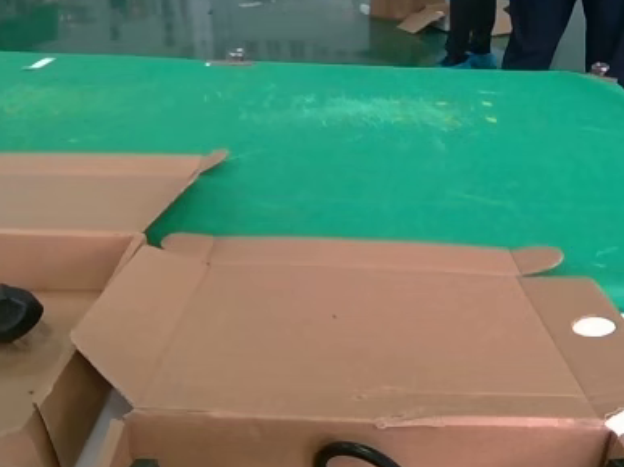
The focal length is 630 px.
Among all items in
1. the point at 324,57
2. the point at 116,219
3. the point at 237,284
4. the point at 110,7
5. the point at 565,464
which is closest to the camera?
the point at 565,464

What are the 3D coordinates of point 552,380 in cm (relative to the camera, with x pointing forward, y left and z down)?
(33.4, -12.9, 8.0)

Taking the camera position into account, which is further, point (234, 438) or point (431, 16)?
point (431, 16)

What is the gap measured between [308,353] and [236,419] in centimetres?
6.5

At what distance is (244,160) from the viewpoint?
680mm

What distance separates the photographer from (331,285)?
0.436m

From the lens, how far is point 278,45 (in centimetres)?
397.2

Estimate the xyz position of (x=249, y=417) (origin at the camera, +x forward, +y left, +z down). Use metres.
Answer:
(0.314, 0.031, 0.091)

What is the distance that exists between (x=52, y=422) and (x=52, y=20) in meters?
4.844

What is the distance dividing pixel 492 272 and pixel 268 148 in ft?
1.094

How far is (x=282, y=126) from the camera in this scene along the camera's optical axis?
0.764m

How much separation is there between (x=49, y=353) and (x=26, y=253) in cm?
9.2

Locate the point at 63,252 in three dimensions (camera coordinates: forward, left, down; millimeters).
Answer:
(483, 186, 14)

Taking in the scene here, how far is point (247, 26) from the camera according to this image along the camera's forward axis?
4.455m

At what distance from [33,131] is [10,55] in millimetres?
386

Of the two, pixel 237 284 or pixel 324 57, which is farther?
pixel 324 57

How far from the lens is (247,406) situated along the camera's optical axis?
0.321 meters

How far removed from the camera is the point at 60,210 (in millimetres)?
542

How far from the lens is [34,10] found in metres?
4.797

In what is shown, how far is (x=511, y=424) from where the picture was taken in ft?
1.003

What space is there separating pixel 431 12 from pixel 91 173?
3964 millimetres

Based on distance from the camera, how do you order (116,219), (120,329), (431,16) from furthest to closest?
(431,16) → (116,219) → (120,329)

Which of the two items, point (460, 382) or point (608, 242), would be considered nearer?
point (460, 382)
